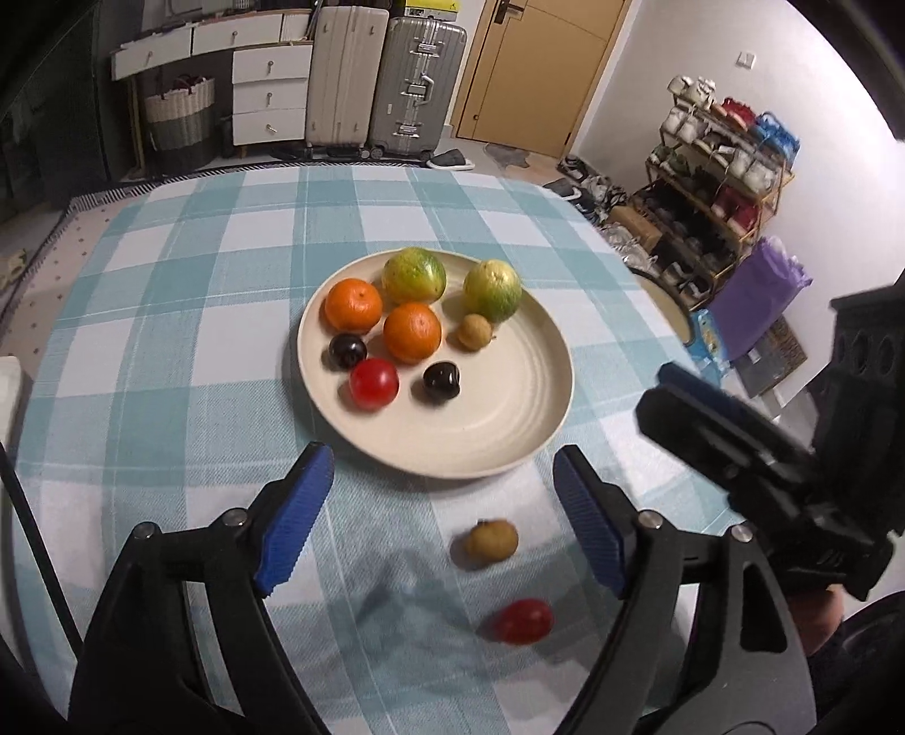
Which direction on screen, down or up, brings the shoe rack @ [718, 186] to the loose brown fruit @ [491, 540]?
down
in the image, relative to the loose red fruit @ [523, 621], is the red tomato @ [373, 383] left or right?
left
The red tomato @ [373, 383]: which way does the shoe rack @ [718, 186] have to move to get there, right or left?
left
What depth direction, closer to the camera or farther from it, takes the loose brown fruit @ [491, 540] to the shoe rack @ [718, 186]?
farther
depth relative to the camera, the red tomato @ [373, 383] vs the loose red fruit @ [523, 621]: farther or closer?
farther
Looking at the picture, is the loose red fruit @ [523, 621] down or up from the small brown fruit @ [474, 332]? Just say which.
down
